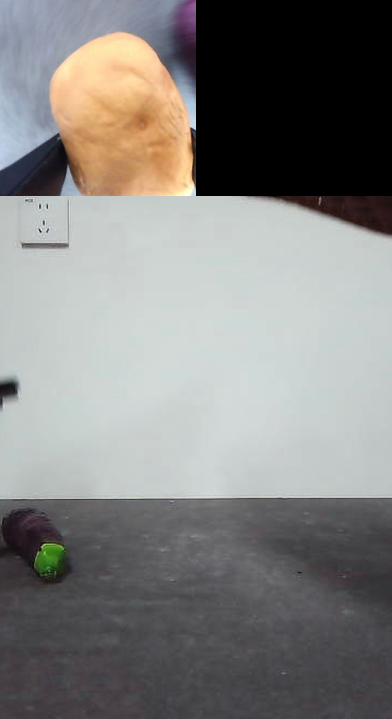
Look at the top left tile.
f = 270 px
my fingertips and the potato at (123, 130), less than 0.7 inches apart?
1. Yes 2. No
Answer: 2
